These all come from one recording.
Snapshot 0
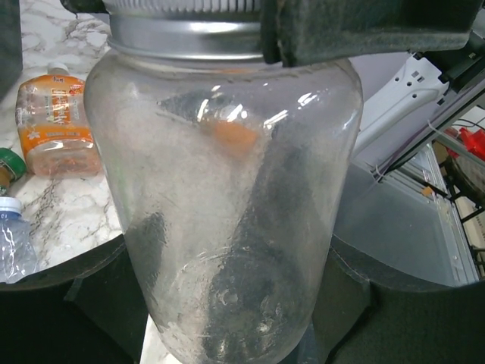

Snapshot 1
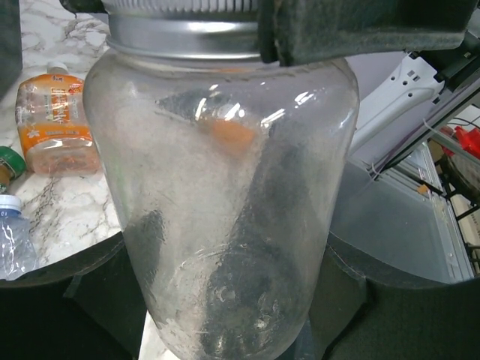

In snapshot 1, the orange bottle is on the left.
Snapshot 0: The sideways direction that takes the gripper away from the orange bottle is right.
